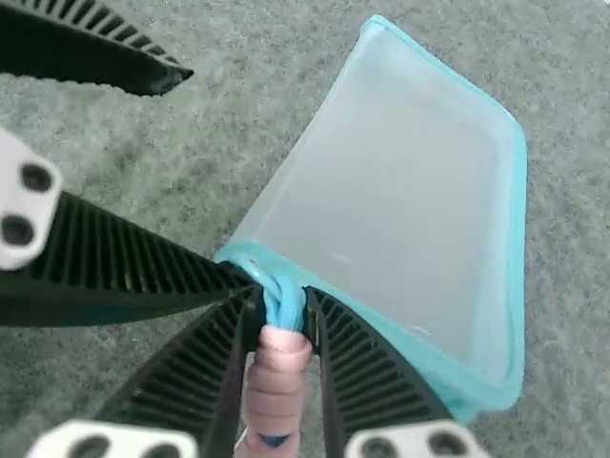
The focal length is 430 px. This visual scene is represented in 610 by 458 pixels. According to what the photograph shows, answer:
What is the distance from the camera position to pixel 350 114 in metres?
0.289

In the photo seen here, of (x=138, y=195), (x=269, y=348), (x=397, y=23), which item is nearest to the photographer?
(x=269, y=348)

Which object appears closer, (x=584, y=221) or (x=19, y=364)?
(x=19, y=364)

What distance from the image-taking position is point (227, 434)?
9.1cm

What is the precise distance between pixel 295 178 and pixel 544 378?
0.609ft

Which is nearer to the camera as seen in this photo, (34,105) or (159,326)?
(159,326)

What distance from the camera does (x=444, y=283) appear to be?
0.253 meters

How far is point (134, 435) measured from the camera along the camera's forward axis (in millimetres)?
72

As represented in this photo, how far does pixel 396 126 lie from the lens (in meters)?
0.295

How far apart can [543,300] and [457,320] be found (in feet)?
0.200

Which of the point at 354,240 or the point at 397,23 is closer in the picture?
the point at 354,240

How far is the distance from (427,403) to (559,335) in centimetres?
21.4

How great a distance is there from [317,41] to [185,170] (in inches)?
5.39

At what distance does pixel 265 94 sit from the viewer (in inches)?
11.18

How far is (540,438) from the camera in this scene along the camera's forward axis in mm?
237

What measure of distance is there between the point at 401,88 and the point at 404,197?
0.091 meters

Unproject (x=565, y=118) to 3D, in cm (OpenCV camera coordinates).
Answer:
(18.8, -8.3, 32.2)

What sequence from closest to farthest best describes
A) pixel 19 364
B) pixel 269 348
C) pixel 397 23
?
pixel 269 348 → pixel 19 364 → pixel 397 23

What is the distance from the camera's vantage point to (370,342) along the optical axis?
106mm

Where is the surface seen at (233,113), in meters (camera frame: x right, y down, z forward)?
(-0.052, -0.074, 0.275)

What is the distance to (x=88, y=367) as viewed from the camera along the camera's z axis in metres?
0.215

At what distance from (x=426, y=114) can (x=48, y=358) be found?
0.893 ft

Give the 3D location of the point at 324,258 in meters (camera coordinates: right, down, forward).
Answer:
(0.006, 0.016, 0.233)
